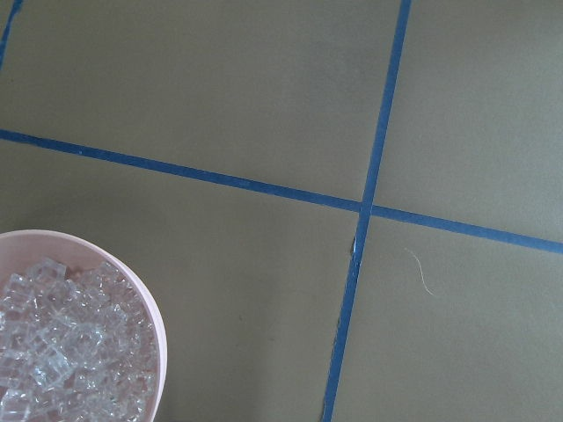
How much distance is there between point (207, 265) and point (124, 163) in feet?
0.435

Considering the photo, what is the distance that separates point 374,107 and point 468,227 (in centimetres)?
14.8

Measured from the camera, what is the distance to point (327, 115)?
0.406 meters

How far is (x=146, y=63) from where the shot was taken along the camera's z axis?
0.418m

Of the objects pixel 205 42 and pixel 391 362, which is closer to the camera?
pixel 391 362

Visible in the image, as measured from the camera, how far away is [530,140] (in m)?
0.398

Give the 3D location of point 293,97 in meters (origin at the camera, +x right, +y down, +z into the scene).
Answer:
(0.011, -0.113, 0.409)

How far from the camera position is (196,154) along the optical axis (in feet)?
1.327

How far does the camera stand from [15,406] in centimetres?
32.9

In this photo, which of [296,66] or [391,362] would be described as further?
[296,66]

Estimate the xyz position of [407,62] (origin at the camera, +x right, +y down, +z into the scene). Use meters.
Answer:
(0.126, -0.148, 0.411)

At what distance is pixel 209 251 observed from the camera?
15.44 inches

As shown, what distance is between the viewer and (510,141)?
39.8 cm

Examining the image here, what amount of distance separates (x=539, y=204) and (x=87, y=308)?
42.5cm

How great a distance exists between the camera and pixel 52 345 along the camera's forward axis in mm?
333

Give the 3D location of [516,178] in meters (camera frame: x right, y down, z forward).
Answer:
(0.227, -0.031, 0.394)

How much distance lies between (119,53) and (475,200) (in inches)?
15.25

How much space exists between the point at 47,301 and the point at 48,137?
0.168 m

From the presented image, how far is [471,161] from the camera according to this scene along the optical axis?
1.301ft

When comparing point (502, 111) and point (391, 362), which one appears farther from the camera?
point (502, 111)

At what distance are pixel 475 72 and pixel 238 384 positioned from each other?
0.382 m
